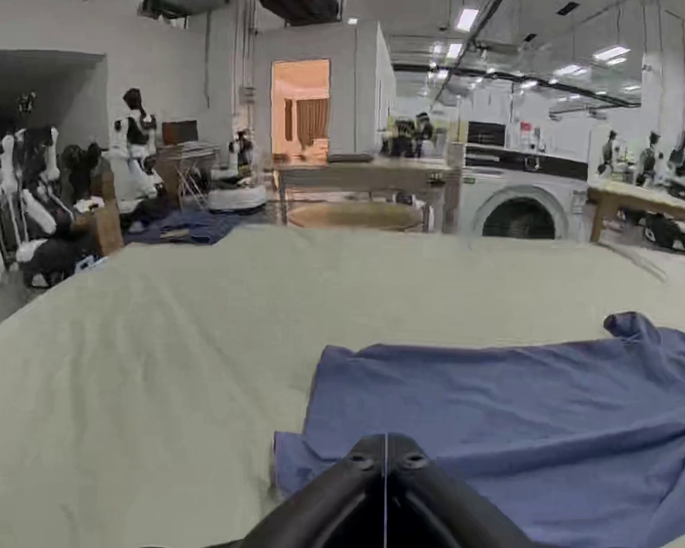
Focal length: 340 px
**How much distance separates the camera from pixel (x=118, y=145)? (in meters) No need to be exact. Use a full sentence.**
The estimated depth of pixel (x=118, y=145) from the camera is 2.9 metres.

**Pixel (x=493, y=389) and pixel (x=403, y=423): distance? (in meters) No need to be exact. Use a full sentence.**
The Euclidean distance from pixel (x=493, y=389) to pixel (x=403, y=423) measures 0.1 metres.

**Looking at this photo, what's the depth of pixel (x=669, y=226)? (in meters) No need to be exact. Use a full sentence.**
The estimated depth of pixel (x=669, y=226) from the camera is 2.7 metres.

**Depth check: which is nearer the camera, pixel (x=241, y=252) or pixel (x=176, y=125)? Use a full sentence.**
Of pixel (x=241, y=252) and pixel (x=176, y=125), the camera is closer to pixel (x=241, y=252).

**is pixel (x=403, y=423) nearer to camera compared to pixel (x=372, y=201)
True or false?**
true

**is pixel (x=493, y=389) closer than 0.5 metres to the camera
True or false?**
true

**need distance pixel (x=372, y=201) to pixel (x=118, y=145)
(in meters) No need to be exact. Use a full sentence.**
distance from pixel (x=372, y=201) to pixel (x=118, y=145) is roughly 2.7 metres

